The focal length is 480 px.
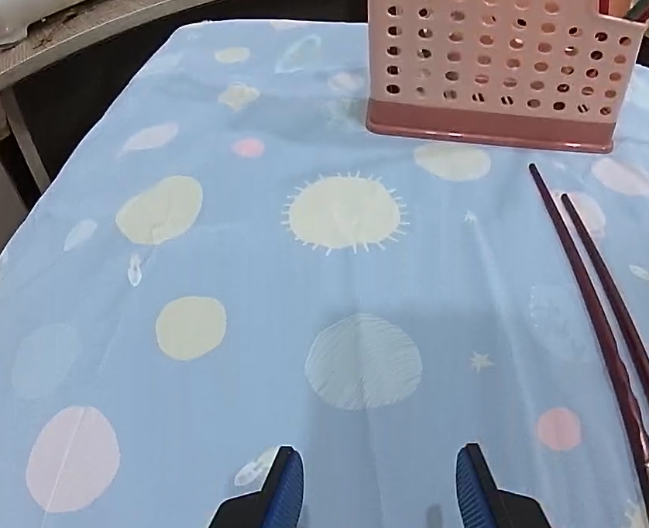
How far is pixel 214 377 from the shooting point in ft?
0.64

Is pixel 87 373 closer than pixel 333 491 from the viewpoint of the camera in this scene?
No

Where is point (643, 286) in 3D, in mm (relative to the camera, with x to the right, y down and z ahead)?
(170, 7, 214)

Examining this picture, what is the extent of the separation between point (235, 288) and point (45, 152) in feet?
1.52

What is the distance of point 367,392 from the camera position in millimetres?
186

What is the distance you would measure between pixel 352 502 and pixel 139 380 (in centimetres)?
10.5

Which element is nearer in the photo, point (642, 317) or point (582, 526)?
point (582, 526)

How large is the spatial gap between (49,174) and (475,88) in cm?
52.7

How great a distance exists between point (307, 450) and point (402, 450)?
36mm

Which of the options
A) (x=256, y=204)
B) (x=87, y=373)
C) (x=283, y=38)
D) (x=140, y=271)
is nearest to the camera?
(x=87, y=373)

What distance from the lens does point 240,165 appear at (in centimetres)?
30.1

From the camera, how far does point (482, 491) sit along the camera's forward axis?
0.297ft

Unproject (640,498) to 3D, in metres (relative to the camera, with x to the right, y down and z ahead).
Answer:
(0.123, 0.089, 0.140)

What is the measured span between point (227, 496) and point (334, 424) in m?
0.05

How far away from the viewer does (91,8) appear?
514mm

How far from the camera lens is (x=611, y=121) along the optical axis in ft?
0.96

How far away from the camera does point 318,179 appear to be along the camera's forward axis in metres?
0.29

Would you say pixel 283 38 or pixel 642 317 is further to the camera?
pixel 283 38

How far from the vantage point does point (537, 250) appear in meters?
0.24

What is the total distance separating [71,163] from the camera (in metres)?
0.32

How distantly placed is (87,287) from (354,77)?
0.904ft

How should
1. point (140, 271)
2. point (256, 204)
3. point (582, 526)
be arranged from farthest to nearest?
point (256, 204) → point (140, 271) → point (582, 526)

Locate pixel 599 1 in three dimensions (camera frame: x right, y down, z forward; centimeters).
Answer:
(16.3, -17.2, 23.0)
